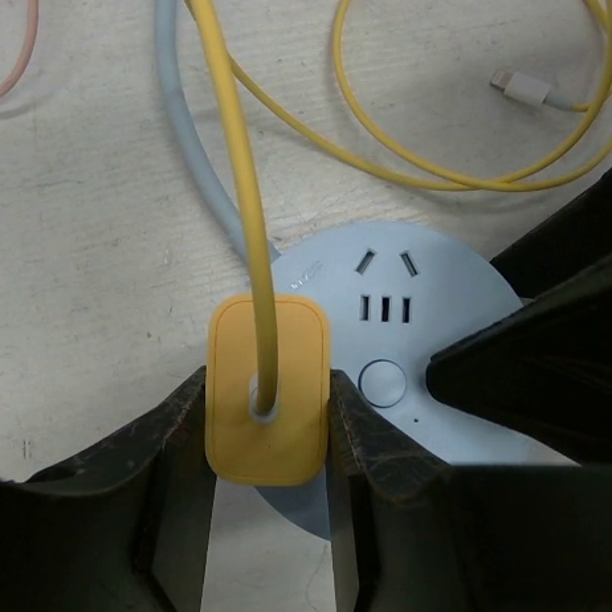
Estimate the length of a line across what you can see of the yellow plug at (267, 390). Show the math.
Actual size ≈ 2.7 cm
Edge pixels: (206, 388), (328, 392)
Size in the image = √((328 − 206)² + (392 − 388)²) = 122 px
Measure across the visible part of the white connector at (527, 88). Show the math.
Actual size ≈ 3.2 cm
Edge pixels: (492, 76), (571, 105)
Size in the image = √((571 − 492)² + (105 − 76)²) = 84 px
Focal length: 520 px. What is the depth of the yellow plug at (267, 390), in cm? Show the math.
Depth = focal length × actual size / size in the image = 520 × 2.7 / 122 = 11.5 cm
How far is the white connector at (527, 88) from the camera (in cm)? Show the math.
Depth = focal length × actual size / size in the image = 520 × 3.2 / 84 = 19.8 cm
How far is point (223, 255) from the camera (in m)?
0.185
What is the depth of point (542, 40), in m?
0.195
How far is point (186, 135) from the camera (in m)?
0.184
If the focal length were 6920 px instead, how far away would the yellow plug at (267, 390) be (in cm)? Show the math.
Depth = focal length × actual size / size in the image = 6920 × 2.7 / 122 = 153.1 cm
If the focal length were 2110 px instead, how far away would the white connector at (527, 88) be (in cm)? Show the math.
Depth = focal length × actual size / size in the image = 2110 × 3.2 / 84 = 80.4 cm
